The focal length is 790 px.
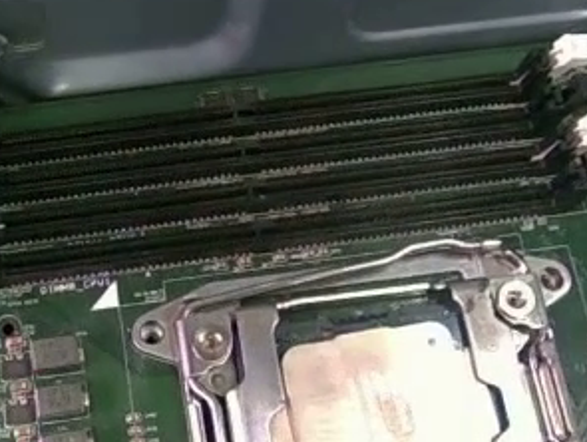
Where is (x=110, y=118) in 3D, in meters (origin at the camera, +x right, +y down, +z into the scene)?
(-0.046, -0.026, 0.195)

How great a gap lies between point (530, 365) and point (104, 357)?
95 mm

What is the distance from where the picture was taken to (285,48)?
0.20 m

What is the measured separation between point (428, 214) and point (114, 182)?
75 millimetres

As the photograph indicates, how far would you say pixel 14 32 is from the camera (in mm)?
177

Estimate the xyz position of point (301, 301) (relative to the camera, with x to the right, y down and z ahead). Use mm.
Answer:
(2, 18, 179)

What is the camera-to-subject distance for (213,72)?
8.00 inches

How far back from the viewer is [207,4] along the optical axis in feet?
0.60

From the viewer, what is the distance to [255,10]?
0.613ft

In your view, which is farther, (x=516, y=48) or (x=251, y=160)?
(x=516, y=48)

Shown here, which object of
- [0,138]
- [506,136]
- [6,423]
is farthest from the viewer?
[506,136]

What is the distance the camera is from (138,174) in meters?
0.19

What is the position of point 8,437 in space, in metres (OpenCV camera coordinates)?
(-0.062, 0.047, 0.164)

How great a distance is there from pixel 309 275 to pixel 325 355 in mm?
20

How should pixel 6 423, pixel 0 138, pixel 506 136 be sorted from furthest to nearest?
pixel 506 136 > pixel 0 138 > pixel 6 423

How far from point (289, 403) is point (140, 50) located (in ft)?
0.30

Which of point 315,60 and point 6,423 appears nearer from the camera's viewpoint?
point 6,423

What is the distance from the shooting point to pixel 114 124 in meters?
0.19

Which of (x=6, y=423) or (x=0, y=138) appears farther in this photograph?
(x=0, y=138)

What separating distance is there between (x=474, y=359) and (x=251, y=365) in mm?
49

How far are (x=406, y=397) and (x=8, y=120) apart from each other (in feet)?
0.38

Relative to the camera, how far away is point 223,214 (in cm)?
19.0

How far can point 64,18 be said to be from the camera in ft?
0.58
